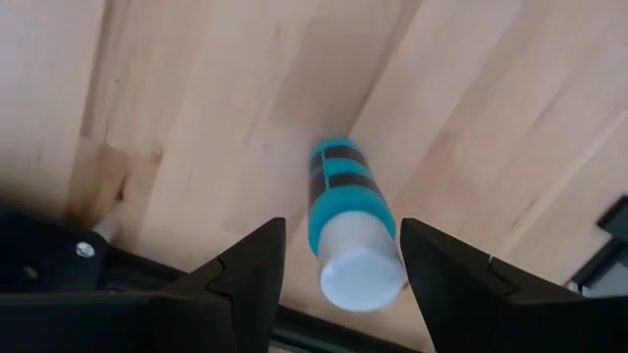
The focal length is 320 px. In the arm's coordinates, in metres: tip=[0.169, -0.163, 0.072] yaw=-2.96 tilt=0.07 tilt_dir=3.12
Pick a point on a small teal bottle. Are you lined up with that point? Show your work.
Small teal bottle: at (342, 191)
Spot straight below the gripper: (346, 234)
Offset right in the picture ≈ 0.002 m
Offset up in the picture ≈ 0.006 m
Picture right, in the arm's axes = (cos(yaw), sin(yaw)) = (cos(-2.96), sin(-2.96)) = (-0.984, -0.181)
Picture up, in the arm's axes = (-sin(yaw), cos(yaw)) = (0.181, -0.984)
Move = offset right × picture right + offset up × picture up = 0.002 × (-0.984, -0.181) + 0.006 × (0.181, -0.984) = (-0.001, -0.006) m
Goal = tip + move = (0.169, -0.163) + (-0.001, -0.006) = (0.168, -0.169) m
Distance to move = √((-0.001)² + (-0.006)²) = 0.006 m
Lined up (within 0.02 m)? 0.006 < 0.02, so yes
